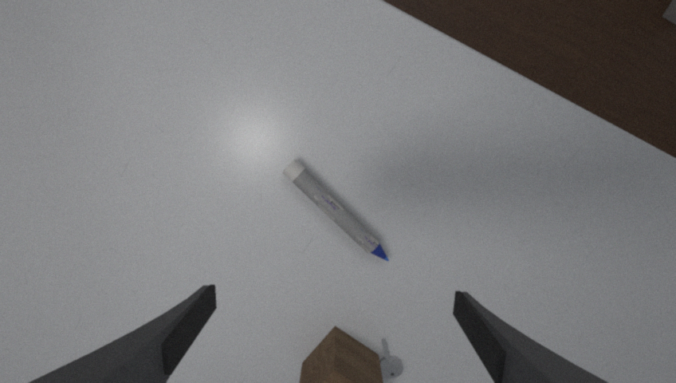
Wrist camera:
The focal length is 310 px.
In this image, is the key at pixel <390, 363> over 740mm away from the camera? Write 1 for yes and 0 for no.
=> 0
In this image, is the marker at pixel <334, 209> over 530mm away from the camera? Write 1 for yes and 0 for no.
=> 0
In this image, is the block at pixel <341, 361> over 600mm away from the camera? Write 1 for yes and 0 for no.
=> 0
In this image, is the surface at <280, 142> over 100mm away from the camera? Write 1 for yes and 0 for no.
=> 1
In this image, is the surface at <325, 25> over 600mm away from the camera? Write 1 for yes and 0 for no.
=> 0
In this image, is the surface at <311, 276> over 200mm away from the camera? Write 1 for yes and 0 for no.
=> 1
